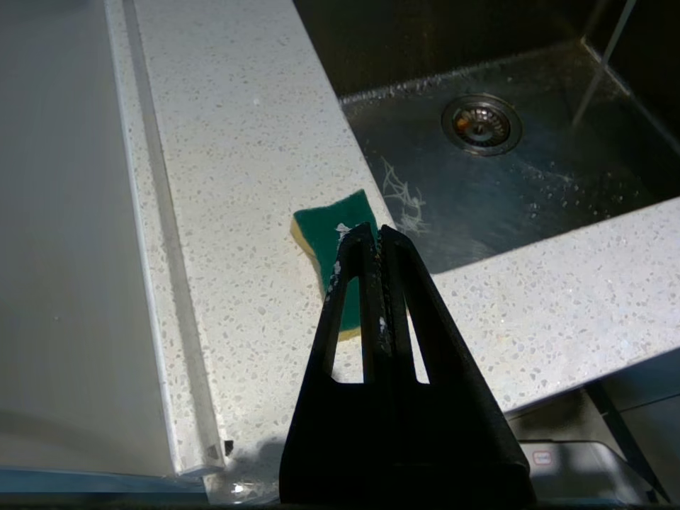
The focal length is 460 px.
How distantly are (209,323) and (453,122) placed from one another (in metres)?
0.499

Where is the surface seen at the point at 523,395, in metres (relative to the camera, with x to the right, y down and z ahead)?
(0.110, 0.084, 0.276)

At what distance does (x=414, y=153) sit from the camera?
63.9 centimetres

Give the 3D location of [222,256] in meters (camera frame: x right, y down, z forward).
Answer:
(-0.081, 0.001, 0.320)

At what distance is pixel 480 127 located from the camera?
656 mm

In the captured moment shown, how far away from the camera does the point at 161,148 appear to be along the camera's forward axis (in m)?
0.372

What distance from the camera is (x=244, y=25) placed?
0.455 meters

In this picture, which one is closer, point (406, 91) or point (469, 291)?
point (469, 291)

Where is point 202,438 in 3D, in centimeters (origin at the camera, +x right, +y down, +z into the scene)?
(-7.1, 9.4, 23.4)

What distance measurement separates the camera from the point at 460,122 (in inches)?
26.10

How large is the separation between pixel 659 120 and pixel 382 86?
1.287 feet

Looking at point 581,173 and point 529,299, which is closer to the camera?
point 529,299

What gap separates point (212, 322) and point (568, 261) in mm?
242

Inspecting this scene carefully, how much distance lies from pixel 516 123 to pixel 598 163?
12.2cm

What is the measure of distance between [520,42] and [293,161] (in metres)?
0.517

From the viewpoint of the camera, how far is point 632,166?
617 millimetres

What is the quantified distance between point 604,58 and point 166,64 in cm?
63.9

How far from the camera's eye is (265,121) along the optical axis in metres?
0.386

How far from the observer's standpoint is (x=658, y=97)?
2.091 ft

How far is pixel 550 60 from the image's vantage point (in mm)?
714
